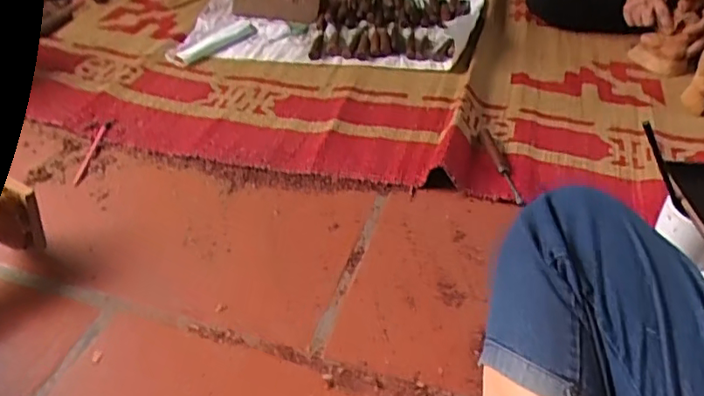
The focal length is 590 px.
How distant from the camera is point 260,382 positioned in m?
0.615

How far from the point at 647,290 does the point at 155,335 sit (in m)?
0.503

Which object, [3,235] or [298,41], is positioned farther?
[298,41]

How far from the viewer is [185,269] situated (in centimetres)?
73.6

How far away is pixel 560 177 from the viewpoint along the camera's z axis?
2.955 feet

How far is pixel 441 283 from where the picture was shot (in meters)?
0.732

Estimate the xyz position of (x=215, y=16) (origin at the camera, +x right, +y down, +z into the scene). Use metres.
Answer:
(-0.296, -0.394, 1.267)

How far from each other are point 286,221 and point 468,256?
251mm

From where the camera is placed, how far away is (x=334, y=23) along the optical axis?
4.144 ft

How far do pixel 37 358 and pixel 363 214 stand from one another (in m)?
0.432

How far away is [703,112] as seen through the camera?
1042 mm

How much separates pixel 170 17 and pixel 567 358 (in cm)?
115.0

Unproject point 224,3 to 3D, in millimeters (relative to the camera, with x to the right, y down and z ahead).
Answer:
(-287, -436, 1314)

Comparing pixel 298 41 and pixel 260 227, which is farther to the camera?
pixel 298 41

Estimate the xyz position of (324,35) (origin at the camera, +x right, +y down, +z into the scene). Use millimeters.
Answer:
(-58, -342, 1230)

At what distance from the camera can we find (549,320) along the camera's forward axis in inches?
16.30

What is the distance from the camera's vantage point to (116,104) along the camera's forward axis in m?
1.014

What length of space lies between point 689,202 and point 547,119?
0.366m

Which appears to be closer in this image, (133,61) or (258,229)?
(258,229)

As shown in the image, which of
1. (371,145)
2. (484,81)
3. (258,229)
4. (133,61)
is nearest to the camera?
(258,229)

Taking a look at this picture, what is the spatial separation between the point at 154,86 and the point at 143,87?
1.8cm

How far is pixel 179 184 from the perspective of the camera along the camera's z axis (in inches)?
33.95

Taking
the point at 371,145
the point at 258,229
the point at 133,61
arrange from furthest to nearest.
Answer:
1. the point at 133,61
2. the point at 371,145
3. the point at 258,229
